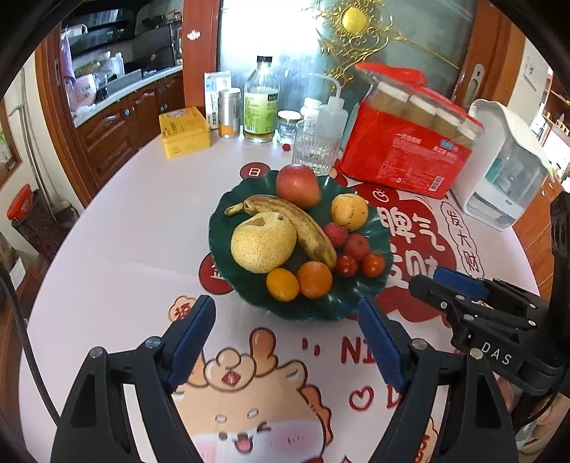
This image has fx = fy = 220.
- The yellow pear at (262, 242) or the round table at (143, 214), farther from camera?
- The round table.
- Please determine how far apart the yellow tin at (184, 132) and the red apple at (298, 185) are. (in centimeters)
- ~28.0 centimetres.
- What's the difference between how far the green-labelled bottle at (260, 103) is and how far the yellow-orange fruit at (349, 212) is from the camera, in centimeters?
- ~10.2 centimetres.
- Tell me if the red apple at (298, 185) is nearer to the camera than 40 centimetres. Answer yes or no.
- Yes.
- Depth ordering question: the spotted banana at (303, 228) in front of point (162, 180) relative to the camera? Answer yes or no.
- Yes.
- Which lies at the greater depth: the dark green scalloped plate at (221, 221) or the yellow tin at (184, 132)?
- The yellow tin.
